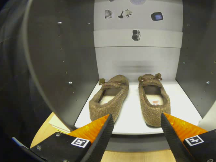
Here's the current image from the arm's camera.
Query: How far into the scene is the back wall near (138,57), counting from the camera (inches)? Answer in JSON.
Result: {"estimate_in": 15.3}
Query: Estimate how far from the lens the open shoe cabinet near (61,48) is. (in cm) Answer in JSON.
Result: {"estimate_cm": 21.6}
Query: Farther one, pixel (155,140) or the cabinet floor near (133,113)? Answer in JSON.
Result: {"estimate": "pixel (155,140)"}
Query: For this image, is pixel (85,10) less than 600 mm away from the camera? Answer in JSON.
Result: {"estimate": true}
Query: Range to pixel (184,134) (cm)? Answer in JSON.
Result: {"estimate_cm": 7.3}
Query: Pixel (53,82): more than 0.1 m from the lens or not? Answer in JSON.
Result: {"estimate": true}
